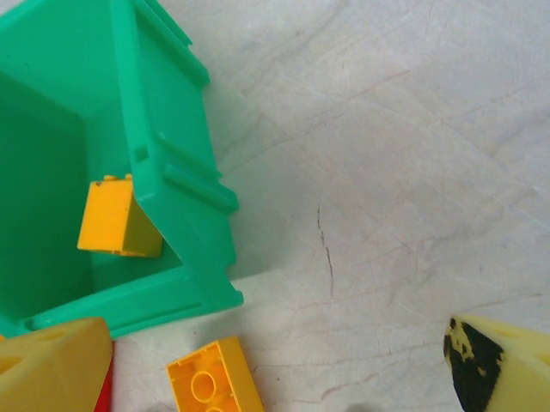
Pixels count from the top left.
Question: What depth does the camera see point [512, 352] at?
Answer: Its depth is about 6.8 centimeters.

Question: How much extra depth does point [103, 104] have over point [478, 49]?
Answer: I'd say 8.2 centimeters.

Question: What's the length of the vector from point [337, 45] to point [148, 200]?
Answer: They're about 14.2 centimeters apart.

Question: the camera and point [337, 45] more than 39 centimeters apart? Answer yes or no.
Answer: no

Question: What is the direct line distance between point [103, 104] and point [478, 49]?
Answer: About 23.8 centimeters apart.

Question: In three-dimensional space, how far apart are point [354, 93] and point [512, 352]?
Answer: Somewhere around 14.6 centimeters.

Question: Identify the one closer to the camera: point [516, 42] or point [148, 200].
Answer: That would be point [148, 200].

